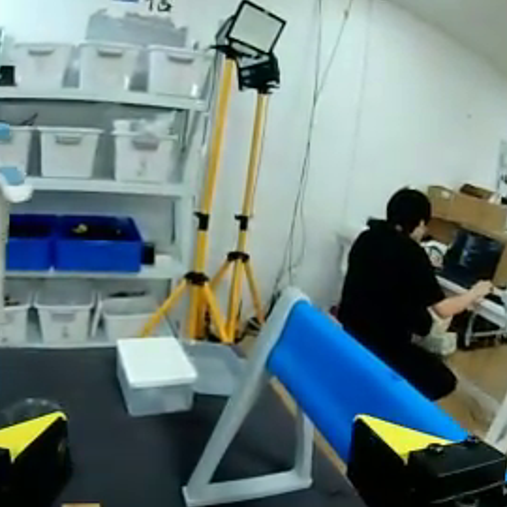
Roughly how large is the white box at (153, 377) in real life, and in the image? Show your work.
Physical size: about 11.4 cm
Edge pixels: (119, 377), (196, 377)
Size in the image = 196 - 119 = 77 px
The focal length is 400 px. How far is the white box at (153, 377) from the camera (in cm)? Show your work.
Distance = focal length * physical size / size in the image = 400 * 11.4 / 77 = 59.2 cm
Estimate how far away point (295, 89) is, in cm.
233.7
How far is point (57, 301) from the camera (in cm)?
202.2
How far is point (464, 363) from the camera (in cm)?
250.7
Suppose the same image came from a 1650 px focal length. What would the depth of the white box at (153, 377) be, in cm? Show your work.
Distance = focal length * physical size / size in the image = 1650 * 11.4 / 77 = 244.3 cm
